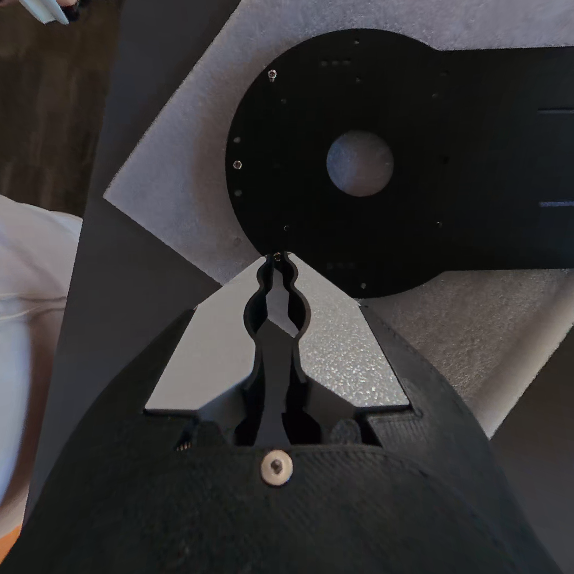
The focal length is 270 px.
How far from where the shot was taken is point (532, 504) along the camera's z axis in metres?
0.169

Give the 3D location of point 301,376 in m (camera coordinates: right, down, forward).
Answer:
(0.004, 0.024, 0.073)

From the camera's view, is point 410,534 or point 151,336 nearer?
point 410,534

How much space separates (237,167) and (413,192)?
10.5 centimetres

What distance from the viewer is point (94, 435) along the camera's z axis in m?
0.059

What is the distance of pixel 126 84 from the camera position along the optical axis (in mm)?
172

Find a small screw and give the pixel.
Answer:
(277,255)

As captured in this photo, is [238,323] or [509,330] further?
[509,330]

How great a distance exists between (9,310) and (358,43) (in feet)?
0.921

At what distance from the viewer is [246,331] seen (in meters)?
0.086

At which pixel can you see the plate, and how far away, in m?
(446, 167), 0.160 m

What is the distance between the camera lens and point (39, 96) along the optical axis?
121.6cm

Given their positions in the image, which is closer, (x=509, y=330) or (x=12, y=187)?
(x=509, y=330)

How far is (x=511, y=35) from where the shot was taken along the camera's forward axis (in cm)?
16.4

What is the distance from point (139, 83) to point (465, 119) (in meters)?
0.206

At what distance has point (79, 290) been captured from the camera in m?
0.174

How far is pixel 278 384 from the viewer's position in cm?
17.1

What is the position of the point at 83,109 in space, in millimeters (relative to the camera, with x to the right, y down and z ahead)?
(-946, -825, 1215)

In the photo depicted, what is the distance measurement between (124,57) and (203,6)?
2.41 inches
